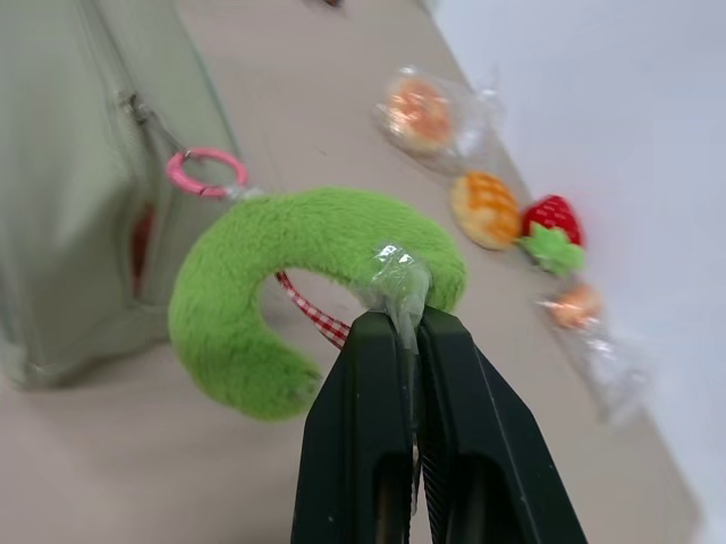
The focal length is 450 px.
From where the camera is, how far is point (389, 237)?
0.11m

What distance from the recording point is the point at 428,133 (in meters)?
0.50

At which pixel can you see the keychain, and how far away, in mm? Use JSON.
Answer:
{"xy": [296, 262], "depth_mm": 109}

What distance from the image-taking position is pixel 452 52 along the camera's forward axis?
0.70 metres

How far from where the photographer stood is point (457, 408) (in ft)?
0.21

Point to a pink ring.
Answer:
[207,172]

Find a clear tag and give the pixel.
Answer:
(397, 283)

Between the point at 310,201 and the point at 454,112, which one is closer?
the point at 310,201

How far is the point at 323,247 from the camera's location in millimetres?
107

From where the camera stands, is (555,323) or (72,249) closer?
(72,249)

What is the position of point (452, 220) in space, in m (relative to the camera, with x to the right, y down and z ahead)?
(0.107, -0.059, 0.501)

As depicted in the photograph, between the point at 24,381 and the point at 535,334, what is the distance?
46.3cm

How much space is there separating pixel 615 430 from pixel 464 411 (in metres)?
0.55

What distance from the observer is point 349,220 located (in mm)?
109

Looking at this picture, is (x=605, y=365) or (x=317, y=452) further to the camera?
(x=605, y=365)

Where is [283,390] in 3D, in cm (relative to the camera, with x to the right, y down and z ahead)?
(-1.8, 2.8, 10.6)

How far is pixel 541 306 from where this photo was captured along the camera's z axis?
517mm

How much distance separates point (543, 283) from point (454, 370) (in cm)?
52.4

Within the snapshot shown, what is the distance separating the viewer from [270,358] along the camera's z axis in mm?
106

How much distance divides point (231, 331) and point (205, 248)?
0.02 metres
